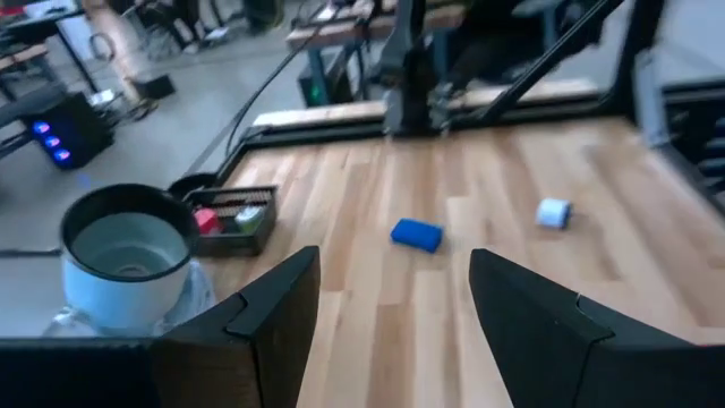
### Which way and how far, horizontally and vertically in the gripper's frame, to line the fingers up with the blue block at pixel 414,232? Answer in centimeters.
Move the gripper 5.3 centimeters to the right and 14.0 centimeters down.

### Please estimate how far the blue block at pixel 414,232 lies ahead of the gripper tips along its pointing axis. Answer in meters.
Around 0.343 meters to go.

